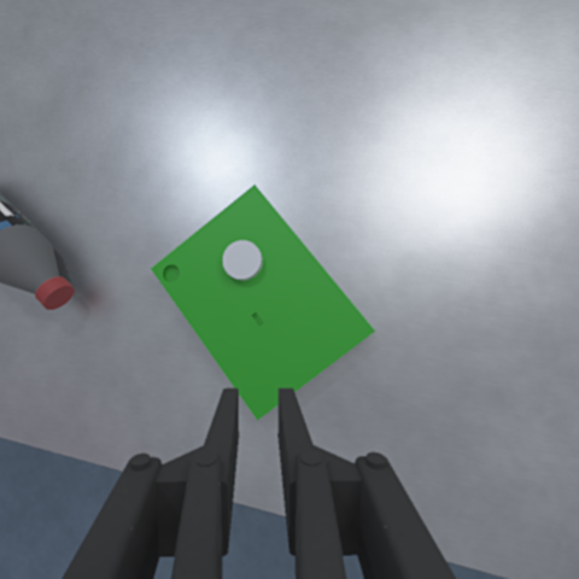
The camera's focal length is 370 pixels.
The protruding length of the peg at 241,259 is 0.9 centimeters.
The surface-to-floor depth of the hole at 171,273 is 0.5 centimeters.
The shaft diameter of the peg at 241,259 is 3.4 centimeters.
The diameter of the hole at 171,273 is 1.7 centimeters.
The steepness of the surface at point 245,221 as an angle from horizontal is 0°.
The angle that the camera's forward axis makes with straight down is 8°.
